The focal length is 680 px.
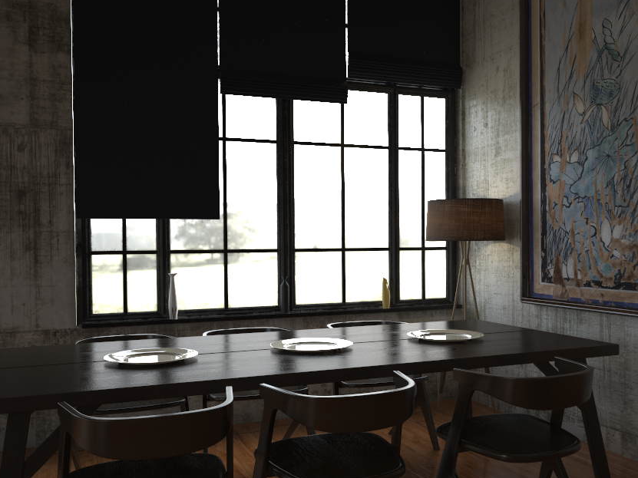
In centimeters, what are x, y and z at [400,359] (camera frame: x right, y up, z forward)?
(46, -69, 384)

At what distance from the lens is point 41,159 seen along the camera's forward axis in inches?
224

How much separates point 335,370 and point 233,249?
9.81ft

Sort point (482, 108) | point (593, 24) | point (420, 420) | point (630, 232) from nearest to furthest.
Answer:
point (630, 232) → point (593, 24) → point (420, 420) → point (482, 108)

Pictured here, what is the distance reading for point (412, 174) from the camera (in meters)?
7.07

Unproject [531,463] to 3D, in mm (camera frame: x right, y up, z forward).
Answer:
(1591, -1683, 4993)

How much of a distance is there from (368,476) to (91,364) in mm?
1682

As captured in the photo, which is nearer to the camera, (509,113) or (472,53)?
(509,113)

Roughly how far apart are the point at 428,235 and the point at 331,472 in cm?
349

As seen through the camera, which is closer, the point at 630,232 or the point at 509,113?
the point at 630,232

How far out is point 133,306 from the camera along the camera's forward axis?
19.8 ft

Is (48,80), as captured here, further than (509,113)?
No

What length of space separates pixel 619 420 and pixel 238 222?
3.67 m

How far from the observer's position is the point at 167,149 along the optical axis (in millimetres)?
6084

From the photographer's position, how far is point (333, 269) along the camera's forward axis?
6734 millimetres

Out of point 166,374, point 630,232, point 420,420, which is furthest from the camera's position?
point 420,420

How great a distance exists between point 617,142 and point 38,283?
4739 mm

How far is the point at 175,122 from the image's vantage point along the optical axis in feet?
20.0

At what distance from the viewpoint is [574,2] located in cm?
556

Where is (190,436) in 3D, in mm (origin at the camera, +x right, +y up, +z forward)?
(-521, -798, 2752)

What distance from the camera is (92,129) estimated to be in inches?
231

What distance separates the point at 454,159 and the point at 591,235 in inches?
84.4

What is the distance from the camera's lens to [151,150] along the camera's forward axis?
6.03 metres
